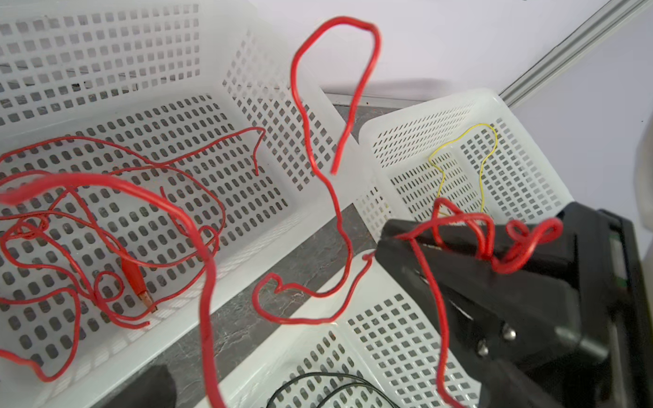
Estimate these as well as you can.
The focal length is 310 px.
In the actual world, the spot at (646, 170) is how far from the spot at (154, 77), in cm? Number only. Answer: 39.8
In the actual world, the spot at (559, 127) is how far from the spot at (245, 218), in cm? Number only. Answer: 69.4
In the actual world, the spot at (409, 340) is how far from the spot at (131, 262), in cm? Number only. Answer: 26.1
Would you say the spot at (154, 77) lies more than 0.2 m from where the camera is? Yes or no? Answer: Yes
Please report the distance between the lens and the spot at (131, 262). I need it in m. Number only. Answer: 0.271
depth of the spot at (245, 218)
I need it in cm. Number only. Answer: 34.8
